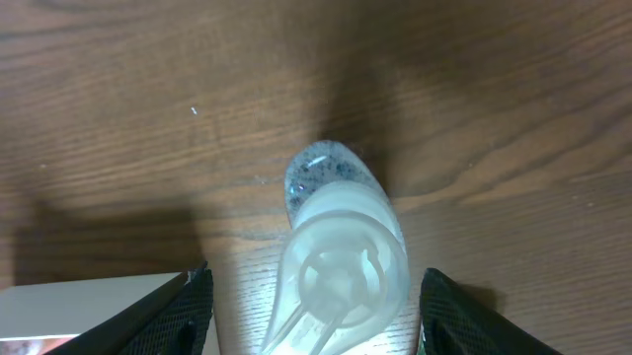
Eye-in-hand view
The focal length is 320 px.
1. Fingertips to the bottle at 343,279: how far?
About 16 mm
